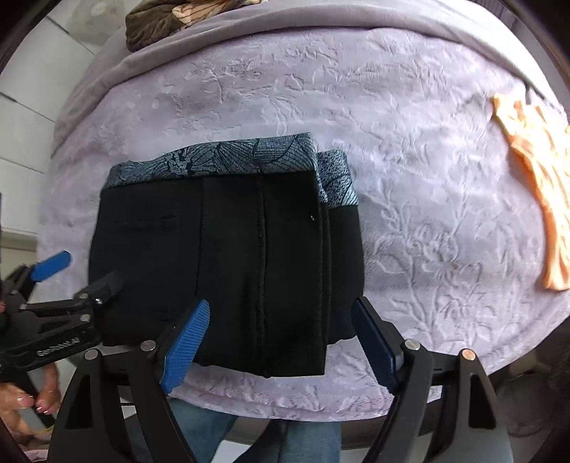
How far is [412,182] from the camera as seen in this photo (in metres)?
0.190

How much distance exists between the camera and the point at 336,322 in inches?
6.17

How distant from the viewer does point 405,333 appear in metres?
0.172

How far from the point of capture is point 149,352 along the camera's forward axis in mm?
64

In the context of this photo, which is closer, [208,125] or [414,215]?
[414,215]

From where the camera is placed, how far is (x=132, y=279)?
0.540 ft

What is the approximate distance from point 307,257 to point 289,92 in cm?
21.5

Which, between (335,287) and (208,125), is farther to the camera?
(208,125)

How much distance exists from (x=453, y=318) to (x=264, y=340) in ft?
0.623

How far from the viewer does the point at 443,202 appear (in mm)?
178

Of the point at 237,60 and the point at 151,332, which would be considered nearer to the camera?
the point at 151,332

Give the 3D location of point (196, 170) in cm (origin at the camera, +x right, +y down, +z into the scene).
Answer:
(-7.1, -6.2, 17.0)

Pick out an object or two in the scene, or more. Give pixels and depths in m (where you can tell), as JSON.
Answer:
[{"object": "black pants", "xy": [228, 263], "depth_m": 0.160}, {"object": "lilac embossed bedspread", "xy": [409, 185], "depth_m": 0.190}, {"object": "orange cloth", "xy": [541, 185]}]

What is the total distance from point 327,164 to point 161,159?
0.151 meters

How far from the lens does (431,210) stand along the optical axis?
180mm

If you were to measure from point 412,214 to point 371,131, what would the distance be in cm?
10.7

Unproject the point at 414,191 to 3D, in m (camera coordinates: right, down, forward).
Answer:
(0.134, -0.052, 0.188)

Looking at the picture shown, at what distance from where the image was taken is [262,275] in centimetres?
15.6
